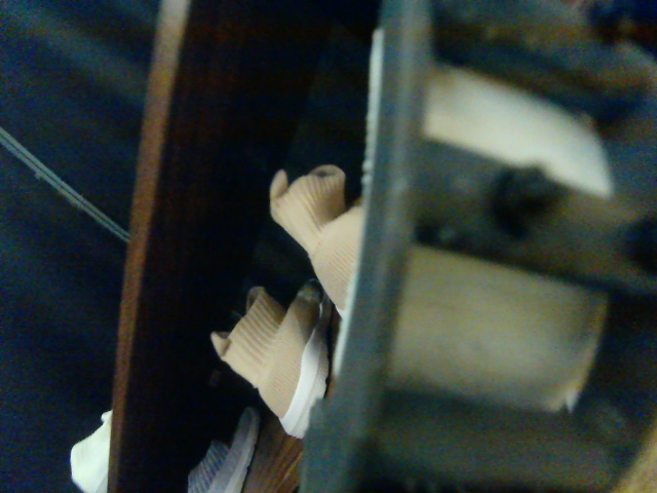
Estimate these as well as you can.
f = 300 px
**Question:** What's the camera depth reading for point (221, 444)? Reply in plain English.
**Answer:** Around 32 centimetres.

